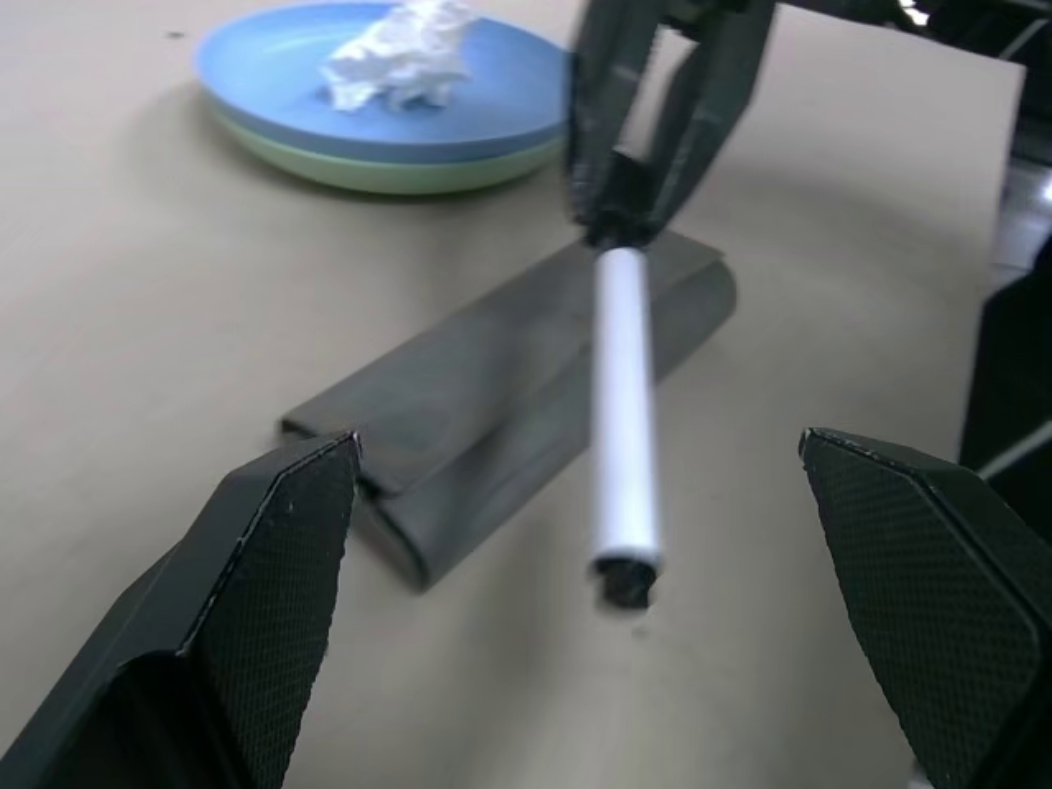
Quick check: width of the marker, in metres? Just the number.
0.012

